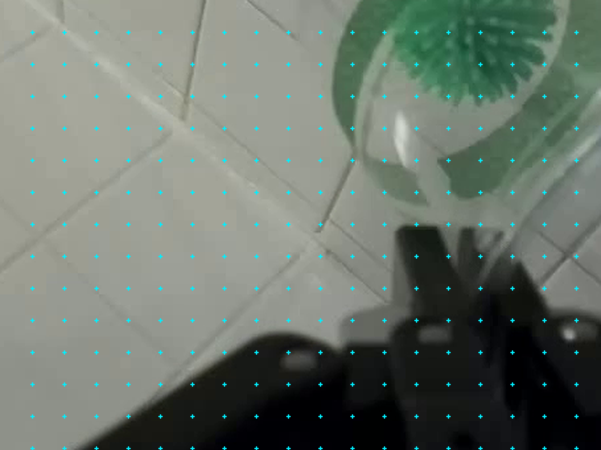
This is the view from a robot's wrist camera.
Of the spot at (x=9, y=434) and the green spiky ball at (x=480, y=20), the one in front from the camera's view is the green spiky ball at (x=480, y=20).
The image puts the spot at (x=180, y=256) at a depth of 57.5 centimetres.
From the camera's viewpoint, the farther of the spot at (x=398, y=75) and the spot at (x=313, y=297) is the spot at (x=313, y=297).
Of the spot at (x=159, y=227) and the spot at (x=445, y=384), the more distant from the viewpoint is the spot at (x=159, y=227).
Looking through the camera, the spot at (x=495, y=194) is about 16.5 centimetres away.
